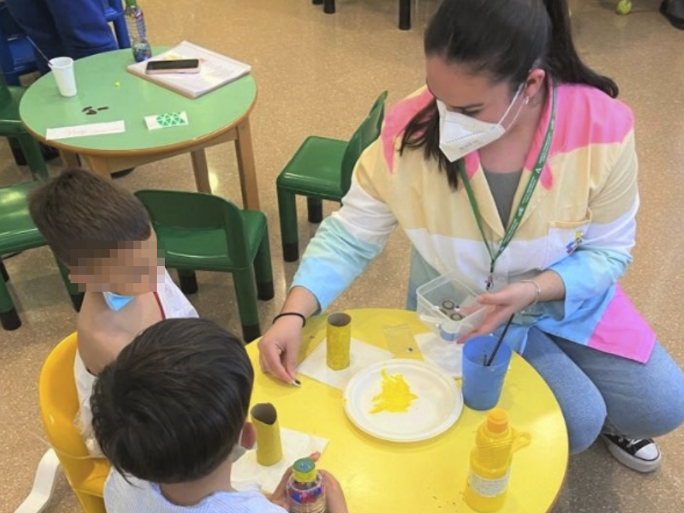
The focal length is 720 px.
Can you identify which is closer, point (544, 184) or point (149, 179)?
point (544, 184)

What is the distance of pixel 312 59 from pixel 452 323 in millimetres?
2920

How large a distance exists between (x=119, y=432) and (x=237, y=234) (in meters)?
1.21

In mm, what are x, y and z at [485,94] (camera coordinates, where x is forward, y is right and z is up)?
(1286, 256, 290)

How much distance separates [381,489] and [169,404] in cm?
46

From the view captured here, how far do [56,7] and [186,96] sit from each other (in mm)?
819

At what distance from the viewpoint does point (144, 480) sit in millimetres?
908

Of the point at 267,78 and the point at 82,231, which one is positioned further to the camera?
the point at 267,78

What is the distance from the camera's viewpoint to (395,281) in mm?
2555

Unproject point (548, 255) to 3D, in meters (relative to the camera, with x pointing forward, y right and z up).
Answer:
(1.44, 0.41, 0.00)

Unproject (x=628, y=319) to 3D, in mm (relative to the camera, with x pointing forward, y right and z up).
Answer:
(1563, 621, -136)

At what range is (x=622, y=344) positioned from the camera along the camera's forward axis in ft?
5.09

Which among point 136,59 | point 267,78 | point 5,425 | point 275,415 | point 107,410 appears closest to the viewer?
point 107,410

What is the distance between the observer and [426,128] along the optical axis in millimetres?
1407

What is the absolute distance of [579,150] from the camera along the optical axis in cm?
137

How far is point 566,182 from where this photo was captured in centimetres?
138

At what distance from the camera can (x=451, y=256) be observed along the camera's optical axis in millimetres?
1474

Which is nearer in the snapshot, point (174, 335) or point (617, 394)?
point (174, 335)

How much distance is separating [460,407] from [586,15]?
3932 millimetres

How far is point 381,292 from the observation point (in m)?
2.51

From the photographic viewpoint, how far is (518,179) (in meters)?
1.40

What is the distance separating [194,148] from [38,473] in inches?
39.8

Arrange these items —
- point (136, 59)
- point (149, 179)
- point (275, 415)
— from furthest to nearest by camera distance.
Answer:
point (149, 179) → point (136, 59) → point (275, 415)
